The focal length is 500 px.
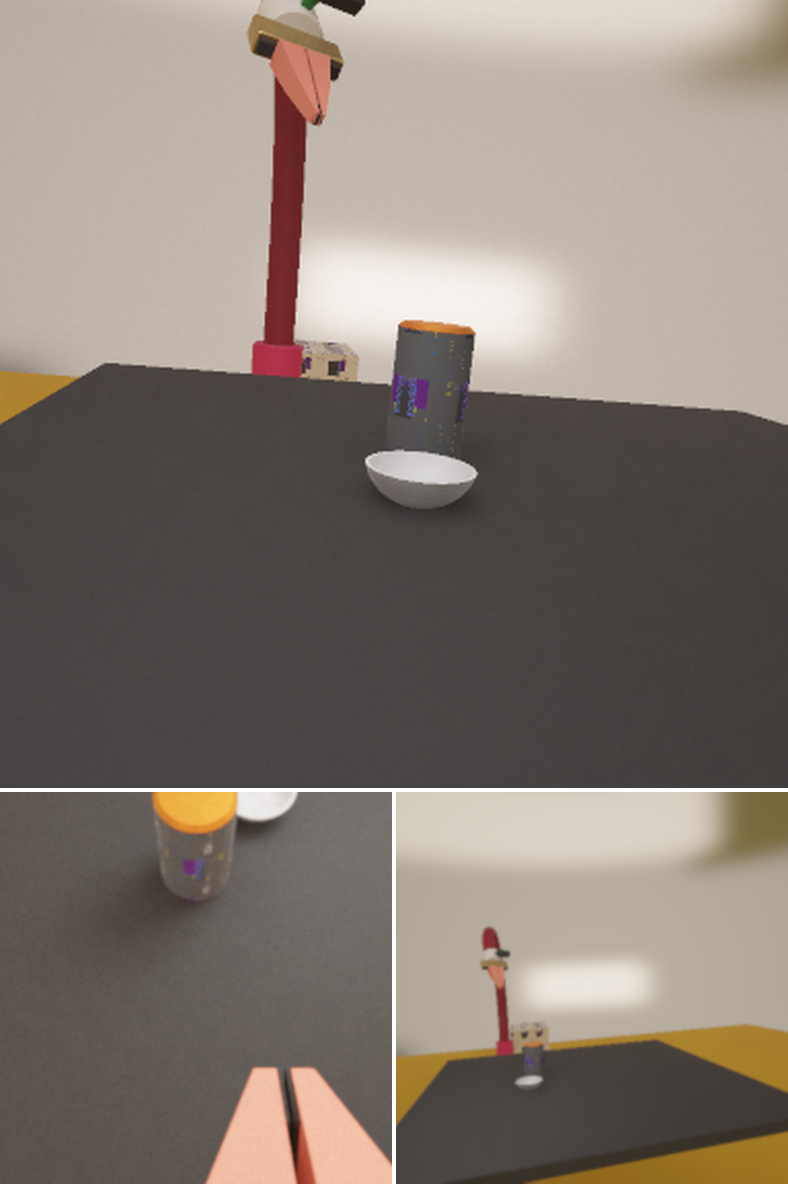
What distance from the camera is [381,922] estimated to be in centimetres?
47.4

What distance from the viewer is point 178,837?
14.80 inches

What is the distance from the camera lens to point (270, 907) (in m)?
0.48

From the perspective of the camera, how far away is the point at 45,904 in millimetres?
477

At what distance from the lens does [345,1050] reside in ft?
1.44

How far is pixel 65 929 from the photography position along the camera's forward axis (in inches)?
18.51

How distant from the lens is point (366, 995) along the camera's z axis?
1.489 feet

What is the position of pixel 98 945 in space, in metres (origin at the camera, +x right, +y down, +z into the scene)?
(-0.091, -0.039, 0.466)

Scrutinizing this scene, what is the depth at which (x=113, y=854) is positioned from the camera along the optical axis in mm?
493

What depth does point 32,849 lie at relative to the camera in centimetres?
49.4
